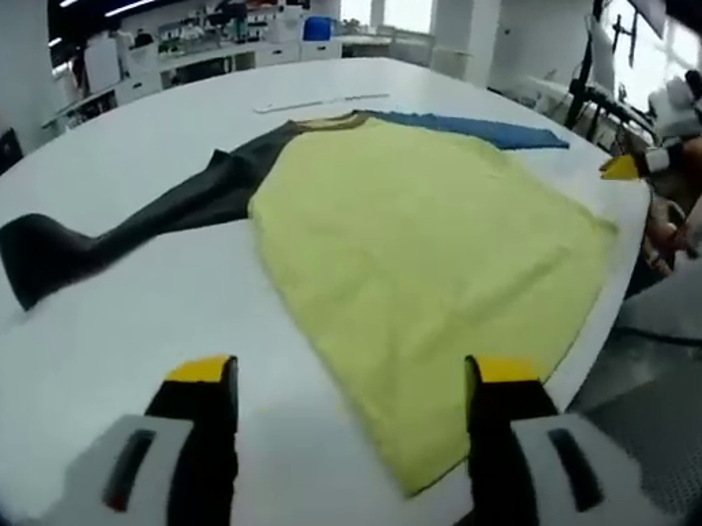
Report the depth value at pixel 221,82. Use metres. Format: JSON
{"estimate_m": 0.701}
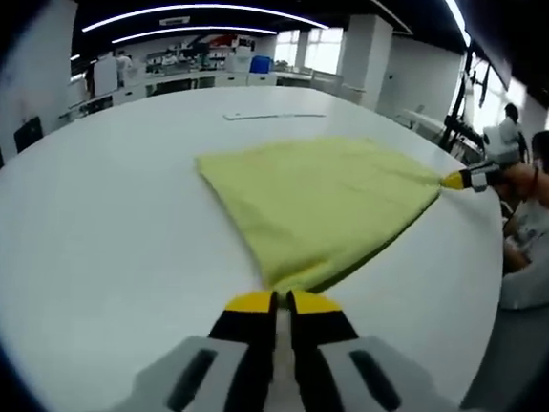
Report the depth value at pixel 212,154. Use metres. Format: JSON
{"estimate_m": 0.273}
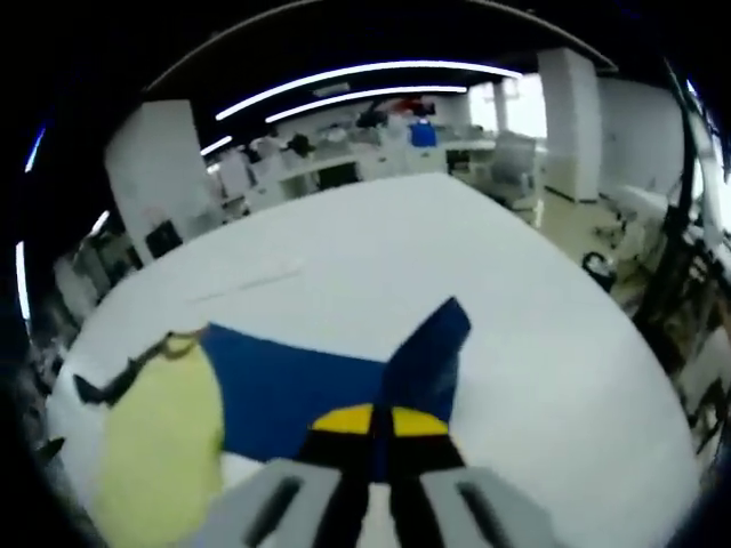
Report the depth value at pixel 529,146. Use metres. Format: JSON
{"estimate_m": 1.577}
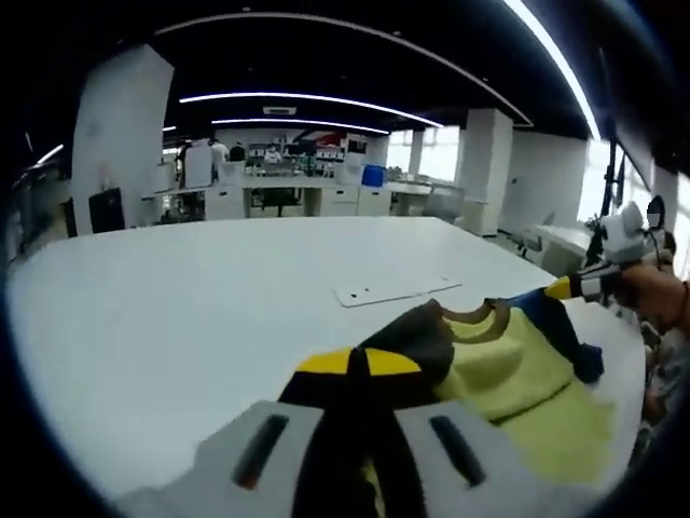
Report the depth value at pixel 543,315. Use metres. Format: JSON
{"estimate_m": 0.224}
